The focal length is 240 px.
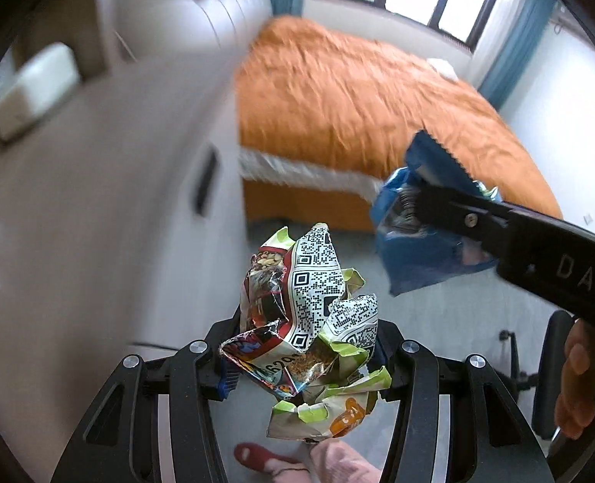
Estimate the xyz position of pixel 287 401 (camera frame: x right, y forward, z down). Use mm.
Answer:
(-4, 69, 56)

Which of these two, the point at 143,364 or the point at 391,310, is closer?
the point at 143,364

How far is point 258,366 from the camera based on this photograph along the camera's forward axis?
0.07m

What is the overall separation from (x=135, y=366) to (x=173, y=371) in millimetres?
16

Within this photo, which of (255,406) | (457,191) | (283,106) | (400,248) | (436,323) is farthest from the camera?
(436,323)

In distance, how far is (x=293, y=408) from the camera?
6.5cm

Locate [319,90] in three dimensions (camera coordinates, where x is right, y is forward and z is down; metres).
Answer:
(0.071, 0.674, -0.506)

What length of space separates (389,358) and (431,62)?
2.27 metres

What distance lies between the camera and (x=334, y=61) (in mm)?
892

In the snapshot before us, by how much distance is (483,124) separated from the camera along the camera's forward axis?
91.2 centimetres

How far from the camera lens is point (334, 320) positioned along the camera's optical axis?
0.08 metres

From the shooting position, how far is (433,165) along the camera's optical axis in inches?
3.71

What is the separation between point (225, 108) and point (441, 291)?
1.14 metres

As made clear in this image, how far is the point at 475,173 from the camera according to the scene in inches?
24.89

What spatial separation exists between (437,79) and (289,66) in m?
1.19

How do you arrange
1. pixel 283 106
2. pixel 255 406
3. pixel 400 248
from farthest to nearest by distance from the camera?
pixel 255 406, pixel 283 106, pixel 400 248

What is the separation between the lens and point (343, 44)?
108.4 centimetres

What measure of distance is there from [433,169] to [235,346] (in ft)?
0.37

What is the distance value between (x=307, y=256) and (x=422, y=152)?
0.07 metres

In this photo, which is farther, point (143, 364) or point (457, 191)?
point (457, 191)

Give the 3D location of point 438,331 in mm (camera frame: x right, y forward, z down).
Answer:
(636, 876, 405)

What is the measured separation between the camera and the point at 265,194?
0.73 meters

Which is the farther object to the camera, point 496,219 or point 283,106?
point 283,106
